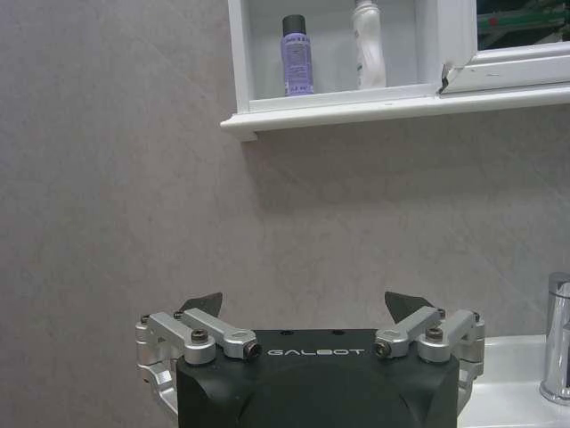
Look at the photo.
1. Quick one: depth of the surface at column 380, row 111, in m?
0.464
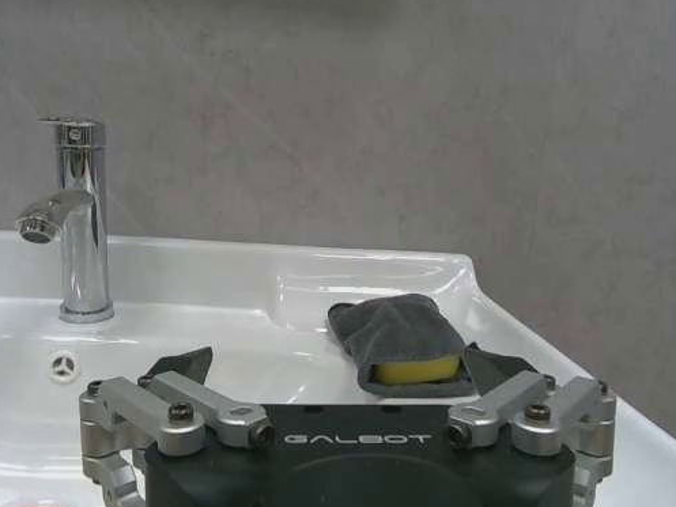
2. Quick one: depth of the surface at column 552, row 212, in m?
0.634
